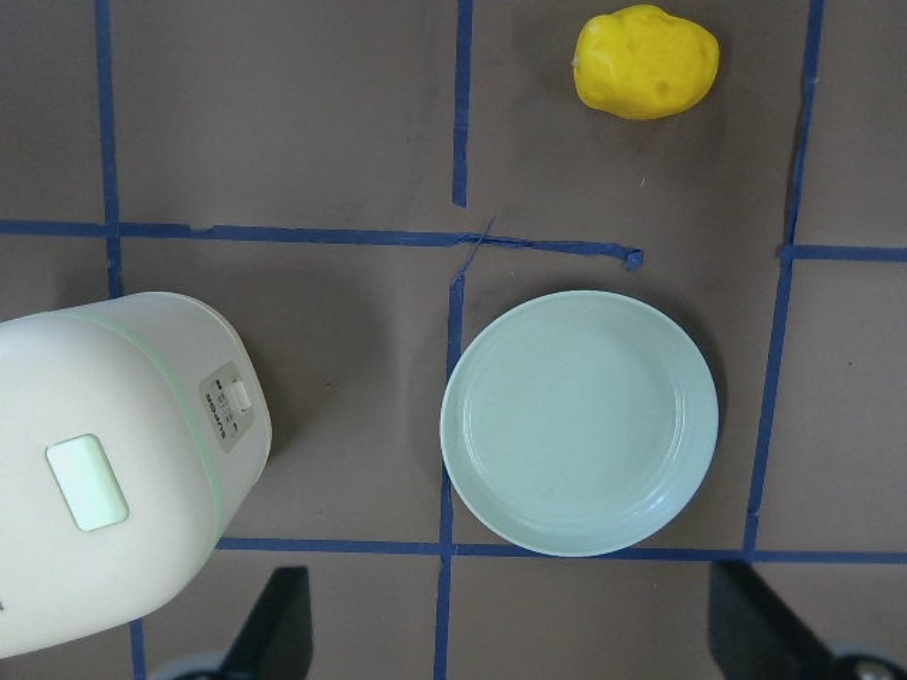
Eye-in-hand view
How far are the fingers' ends from the green button located at x=80, y=463 (cm)? Just the number.
23.6
